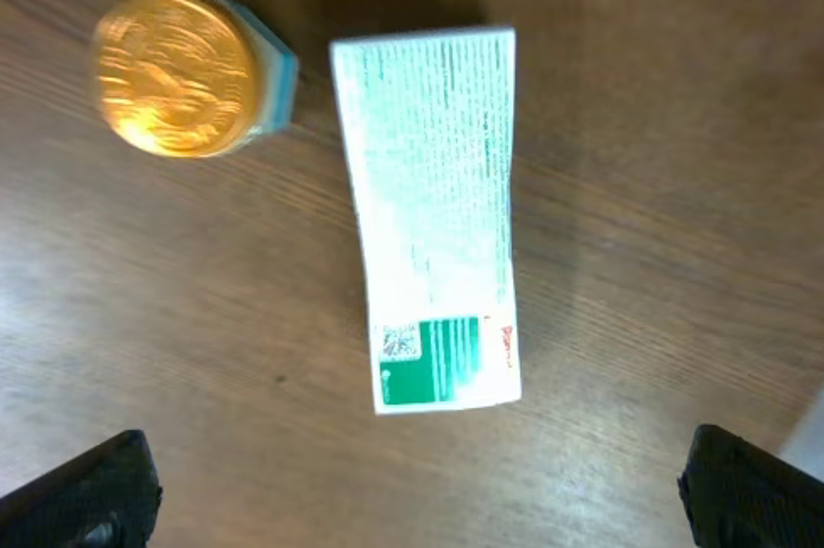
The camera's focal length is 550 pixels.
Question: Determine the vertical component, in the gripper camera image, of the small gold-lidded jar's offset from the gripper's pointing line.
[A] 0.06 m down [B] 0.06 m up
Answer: B

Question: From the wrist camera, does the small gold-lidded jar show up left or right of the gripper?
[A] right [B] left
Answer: B

